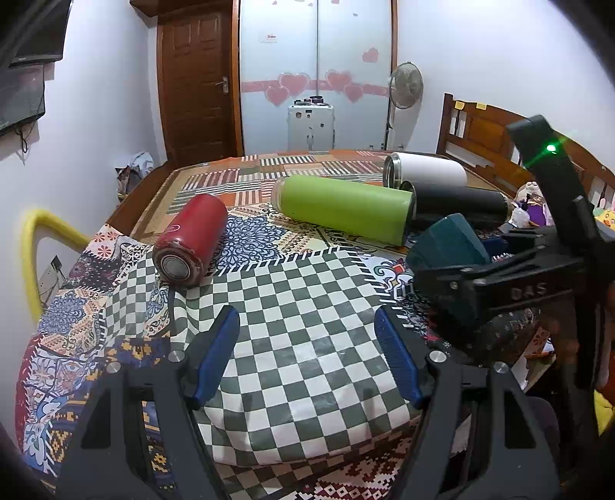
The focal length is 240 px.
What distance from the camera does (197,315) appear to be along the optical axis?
0.623ft

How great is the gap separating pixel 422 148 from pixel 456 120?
517mm

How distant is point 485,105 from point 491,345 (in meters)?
1.63

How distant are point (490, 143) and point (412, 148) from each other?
0.94 metres

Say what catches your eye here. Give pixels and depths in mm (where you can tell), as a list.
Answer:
- checkered cloth (300, 308): 199 mm
- cup (446, 246): 166 mm
- yellow hoop (35, 254)

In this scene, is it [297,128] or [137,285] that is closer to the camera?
[137,285]

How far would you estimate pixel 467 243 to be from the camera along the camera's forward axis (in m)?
0.15

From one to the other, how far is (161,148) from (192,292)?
9.258 feet

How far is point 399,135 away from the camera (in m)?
2.08

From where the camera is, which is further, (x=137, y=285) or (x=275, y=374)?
(x=137, y=285)

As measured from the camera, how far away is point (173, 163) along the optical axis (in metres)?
1.16

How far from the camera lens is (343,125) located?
206.0 cm

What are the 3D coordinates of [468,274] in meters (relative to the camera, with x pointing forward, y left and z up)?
(0.123, -0.101, -0.017)

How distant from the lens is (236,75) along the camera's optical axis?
5.056 feet

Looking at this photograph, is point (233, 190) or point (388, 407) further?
point (233, 190)

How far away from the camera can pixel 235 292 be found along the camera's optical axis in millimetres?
215

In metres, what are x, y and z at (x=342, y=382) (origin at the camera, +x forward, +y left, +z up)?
(0.140, -0.023, -0.092)

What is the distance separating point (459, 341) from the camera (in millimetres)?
156
